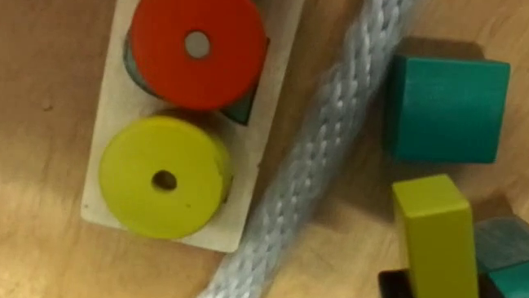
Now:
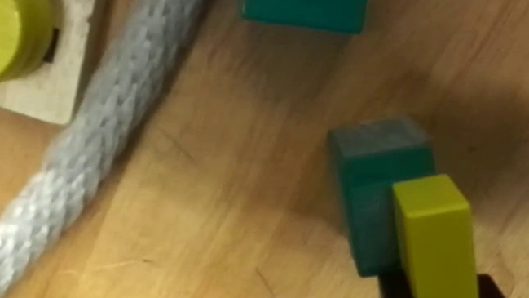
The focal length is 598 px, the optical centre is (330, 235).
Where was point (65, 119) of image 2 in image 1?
[234, 248]
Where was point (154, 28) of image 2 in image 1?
[314, 169]
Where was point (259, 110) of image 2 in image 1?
[390, 221]
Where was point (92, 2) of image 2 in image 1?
[262, 152]
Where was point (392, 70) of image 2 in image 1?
[503, 179]
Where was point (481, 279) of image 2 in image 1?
on the gripper
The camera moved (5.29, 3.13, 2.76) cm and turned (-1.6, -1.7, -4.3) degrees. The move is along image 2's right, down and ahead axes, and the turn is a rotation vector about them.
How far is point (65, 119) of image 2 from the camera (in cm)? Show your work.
Match in image 1: (234, 248)
Lens distortion: small
Corrected for the turn = (234, 248) rotated by (1.6, 1.7, 4.3) degrees = (252, 225)
Disparity in x = 252 - 65 = 187 px
Pixels from centre = 252 - 330 = -78 px
Depth = (focal length * move right - pixels from centre * move ahead) / disparity = (598 * 5.29 - (-78) * 2.76) / 187 = (3163.42 - (-215.28)) / 187 = 3378.7 / 187 = 18.1 cm
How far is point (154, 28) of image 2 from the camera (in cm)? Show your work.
Match in image 1: (314, 169)
Lens distortion: small
Corrected for the turn = (314, 169) rotated by (1.6, 1.7, 4.3) degrees = (337, 152)
Disparity in x = 337 - 154 = 183 px
Pixels from centre = 337 - 330 = 7 px
Depth = (focal length * move right - pixels from centre * move ahead) / disparity = (598 * 5.29 - 7 * 2.76) / 183 = (3163.42 - 19.32) / 183 = 3144.1 / 183 = 17.2 cm
